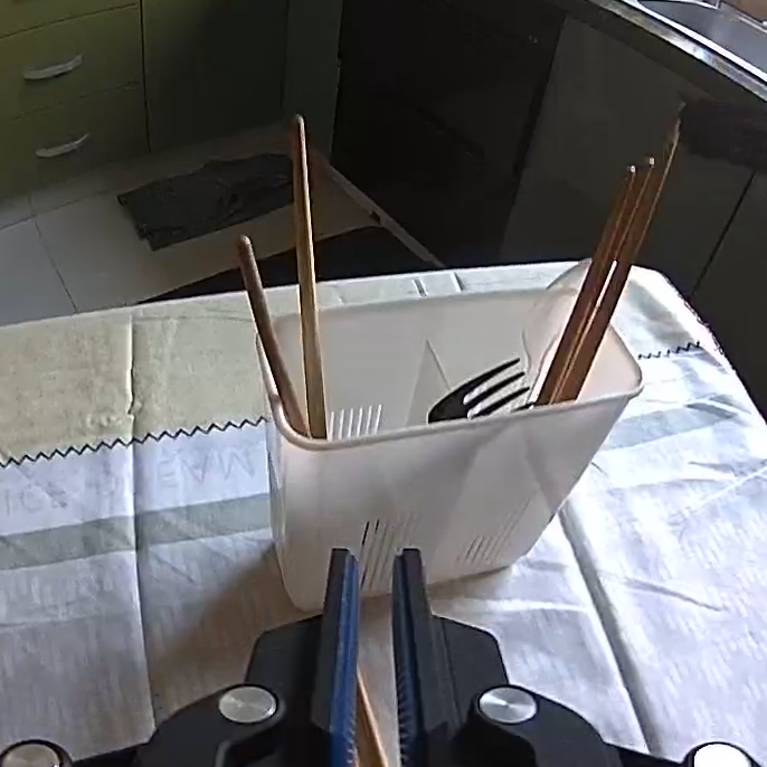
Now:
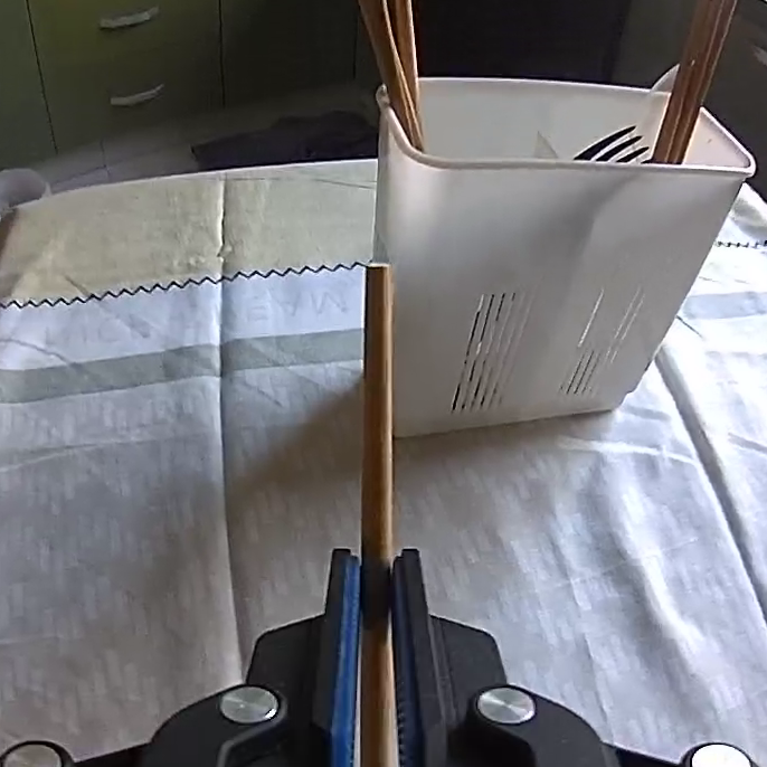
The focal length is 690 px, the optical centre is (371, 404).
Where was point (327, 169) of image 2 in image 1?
[233, 303]
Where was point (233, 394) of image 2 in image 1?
[148, 569]
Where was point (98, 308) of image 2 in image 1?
[19, 473]
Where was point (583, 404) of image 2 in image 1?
[480, 565]
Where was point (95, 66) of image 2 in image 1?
[20, 118]
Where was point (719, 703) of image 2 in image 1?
out of view
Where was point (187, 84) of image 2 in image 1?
[112, 132]
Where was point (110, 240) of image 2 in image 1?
[25, 393]
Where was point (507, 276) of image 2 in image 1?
[391, 505]
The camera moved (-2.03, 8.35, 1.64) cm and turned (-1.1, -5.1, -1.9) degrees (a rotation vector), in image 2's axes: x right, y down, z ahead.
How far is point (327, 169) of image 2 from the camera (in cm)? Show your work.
In image 1: (233, 303)
Lens distortion: too large to triangulate
Estimated depth ≈ 47.3 cm
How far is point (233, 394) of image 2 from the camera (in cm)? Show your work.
In image 1: (148, 569)
Lens distortion: too large to triangulate
Estimated depth ≈ 34.2 cm
